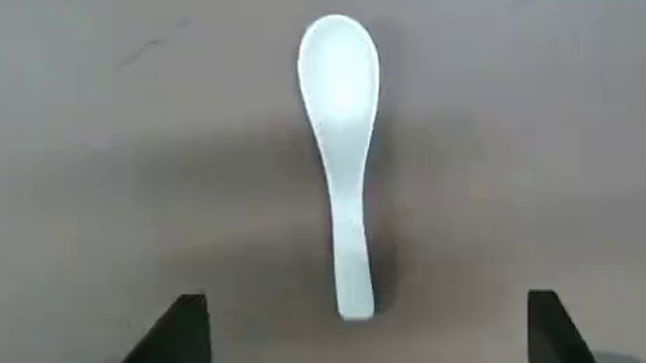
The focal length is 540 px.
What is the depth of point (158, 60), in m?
0.260
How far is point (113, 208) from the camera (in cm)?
26.6
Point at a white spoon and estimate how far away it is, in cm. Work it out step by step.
Pixel: (337, 52)
Edge pixels: (338, 16), (338, 306)
Size in the image = 306 - 16 = 290 px
Physical size ≈ 14.2 cm
Depth = focal length * physical size / size in the image = 540 * 14.2 / 290 = 26.4 cm
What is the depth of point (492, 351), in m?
0.272
